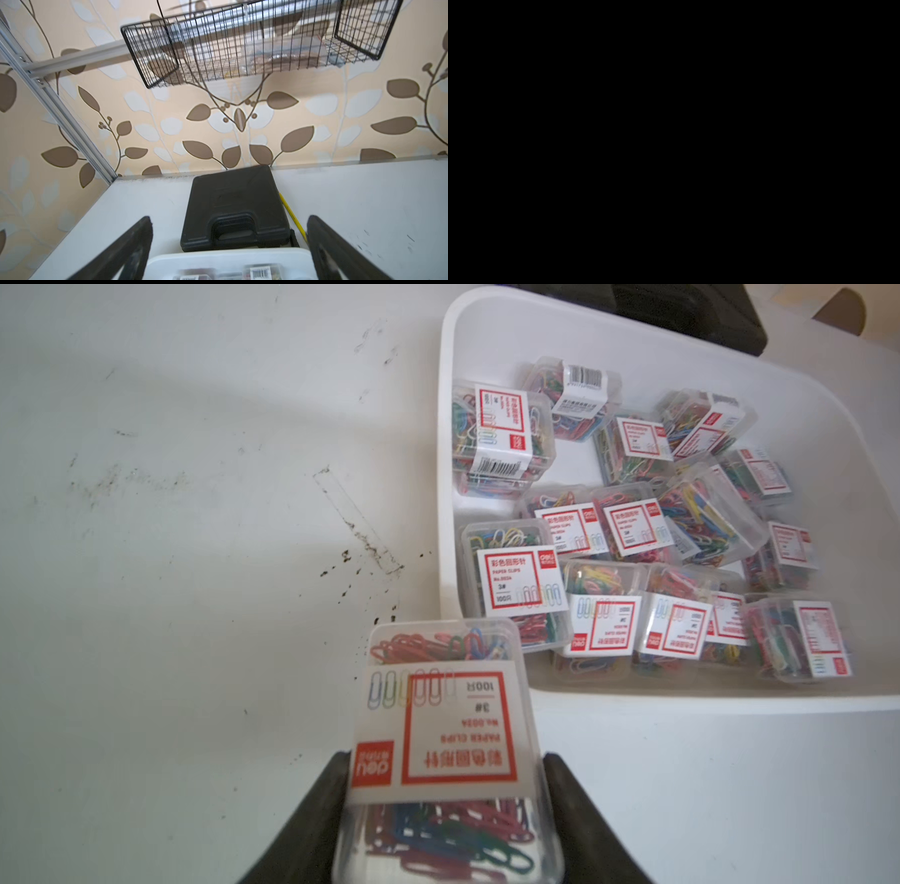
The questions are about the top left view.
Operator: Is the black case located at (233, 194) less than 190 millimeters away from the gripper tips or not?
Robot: no
